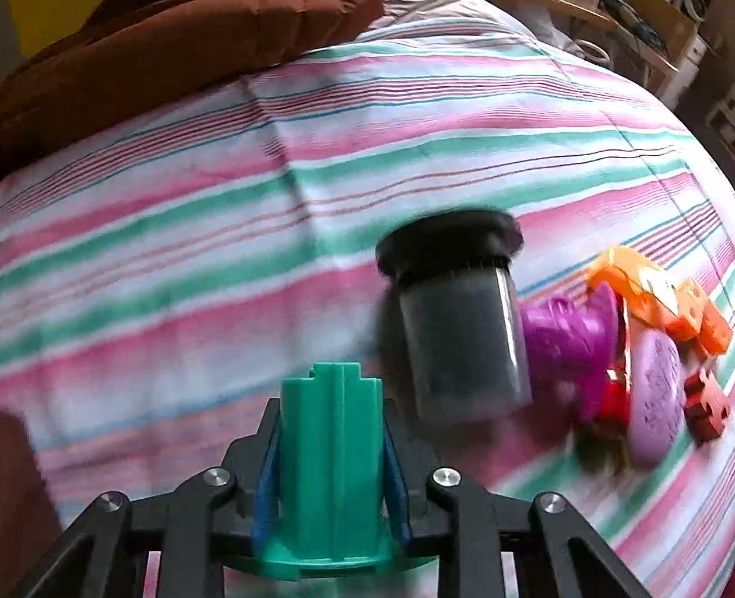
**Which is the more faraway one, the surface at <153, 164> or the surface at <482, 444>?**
The surface at <153, 164>.

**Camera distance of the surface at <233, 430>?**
About 12.0 cm.

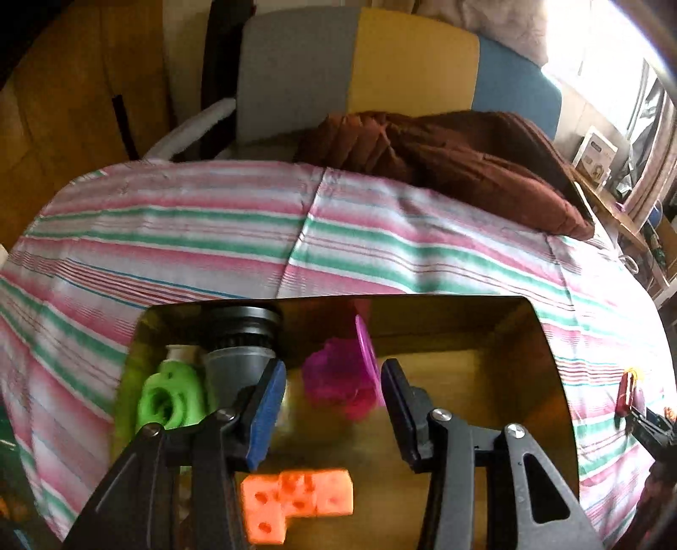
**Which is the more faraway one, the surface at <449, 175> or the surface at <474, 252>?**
The surface at <449, 175>.

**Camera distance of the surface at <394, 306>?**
About 15.8 cm.

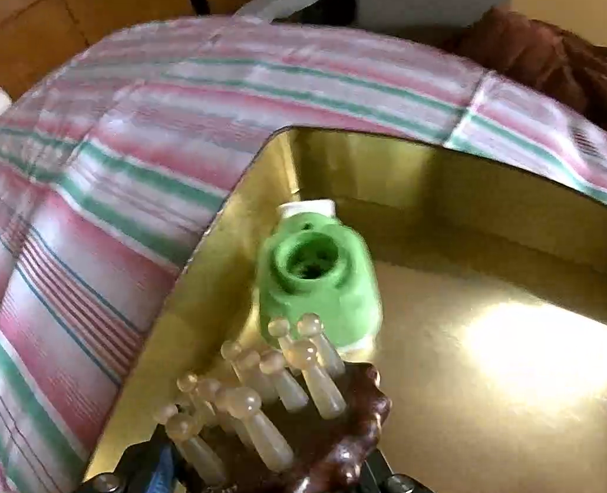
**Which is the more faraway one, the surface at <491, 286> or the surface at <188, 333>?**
The surface at <491, 286>.

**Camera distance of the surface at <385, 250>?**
About 19.9 cm.

